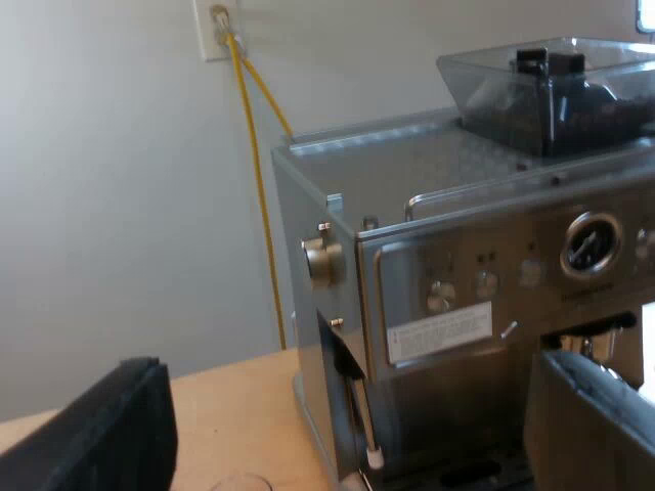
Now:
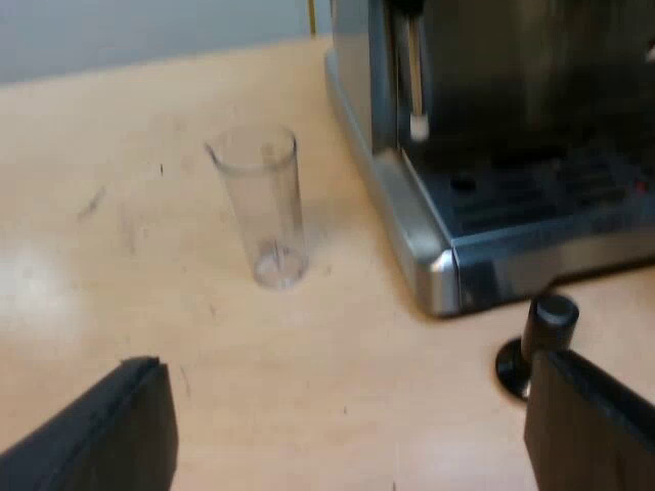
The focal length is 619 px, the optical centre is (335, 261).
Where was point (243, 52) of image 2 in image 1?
[221, 369]
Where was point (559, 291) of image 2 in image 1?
out of view
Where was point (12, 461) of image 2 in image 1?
on the gripper
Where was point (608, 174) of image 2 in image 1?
[537, 488]
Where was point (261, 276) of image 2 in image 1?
out of view
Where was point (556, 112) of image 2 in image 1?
[488, 427]
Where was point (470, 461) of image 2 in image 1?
out of view
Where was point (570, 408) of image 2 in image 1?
on the gripper
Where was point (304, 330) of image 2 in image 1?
out of view
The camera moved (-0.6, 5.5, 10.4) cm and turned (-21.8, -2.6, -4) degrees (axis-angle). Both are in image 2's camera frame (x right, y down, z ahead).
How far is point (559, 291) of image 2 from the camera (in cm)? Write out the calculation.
Match in image 1: out of view, so can't triangulate
Depth by eye ≈ 42.5 cm
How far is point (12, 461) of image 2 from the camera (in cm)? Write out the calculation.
Match in image 1: it moves with the camera, so can't triangulate
Depth by eye ≈ 7.9 cm
